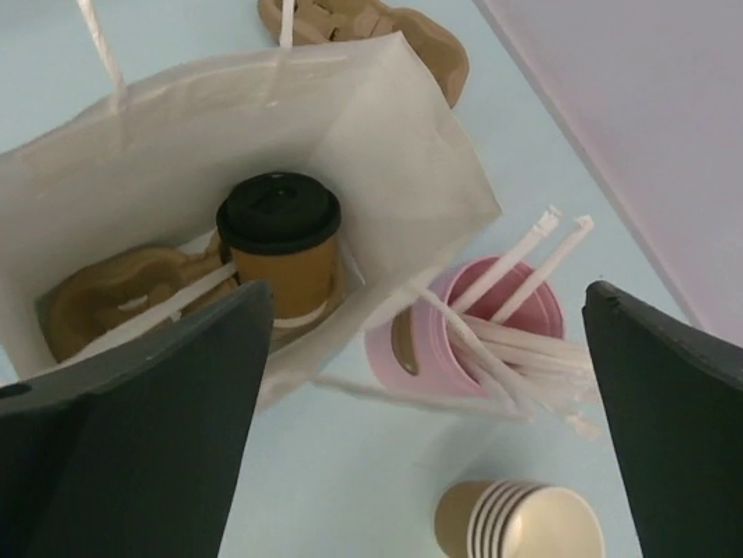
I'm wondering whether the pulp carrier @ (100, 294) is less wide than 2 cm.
no
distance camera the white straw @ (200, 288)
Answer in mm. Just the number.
413
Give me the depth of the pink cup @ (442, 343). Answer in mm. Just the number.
376
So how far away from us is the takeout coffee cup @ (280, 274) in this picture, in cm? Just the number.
38.7
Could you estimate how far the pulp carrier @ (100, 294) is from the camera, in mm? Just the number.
390
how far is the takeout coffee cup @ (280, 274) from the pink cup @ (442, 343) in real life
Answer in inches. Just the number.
4.9
